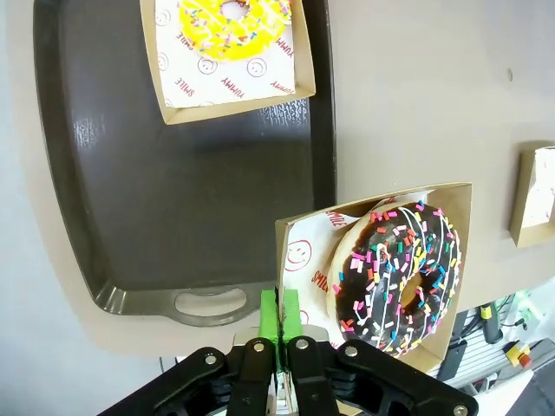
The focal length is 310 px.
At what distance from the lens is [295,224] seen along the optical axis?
0.475 feet

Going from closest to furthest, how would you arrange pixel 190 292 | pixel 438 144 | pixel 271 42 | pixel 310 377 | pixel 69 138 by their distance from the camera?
pixel 310 377
pixel 271 42
pixel 69 138
pixel 438 144
pixel 190 292

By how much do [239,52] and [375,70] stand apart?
139 millimetres

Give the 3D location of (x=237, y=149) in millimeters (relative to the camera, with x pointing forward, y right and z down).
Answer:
(297, -38, -61)

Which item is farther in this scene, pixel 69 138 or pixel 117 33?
pixel 69 138

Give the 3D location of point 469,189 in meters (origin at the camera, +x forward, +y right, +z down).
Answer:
(0.170, 0.120, -0.014)

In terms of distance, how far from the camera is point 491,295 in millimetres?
417

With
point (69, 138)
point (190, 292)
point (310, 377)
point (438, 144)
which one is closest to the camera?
point (310, 377)

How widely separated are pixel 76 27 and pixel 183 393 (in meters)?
0.33

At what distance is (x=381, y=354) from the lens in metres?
0.09

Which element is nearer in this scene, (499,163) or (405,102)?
(405,102)

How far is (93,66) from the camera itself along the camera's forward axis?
9.81 inches

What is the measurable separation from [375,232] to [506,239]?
37.5 centimetres

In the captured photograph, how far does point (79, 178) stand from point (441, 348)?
37.5 centimetres

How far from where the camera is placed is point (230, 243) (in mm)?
333

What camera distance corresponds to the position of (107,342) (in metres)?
0.38

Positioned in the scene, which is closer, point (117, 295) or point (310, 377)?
point (310, 377)

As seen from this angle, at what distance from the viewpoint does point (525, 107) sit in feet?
1.00

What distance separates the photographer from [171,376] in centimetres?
8.3

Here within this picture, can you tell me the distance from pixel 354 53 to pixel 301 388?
0.957 ft

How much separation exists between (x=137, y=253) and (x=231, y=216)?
0.389 feet

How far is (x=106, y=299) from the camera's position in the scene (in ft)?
1.09

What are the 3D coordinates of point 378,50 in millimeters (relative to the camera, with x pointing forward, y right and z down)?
(274, 102, -162)
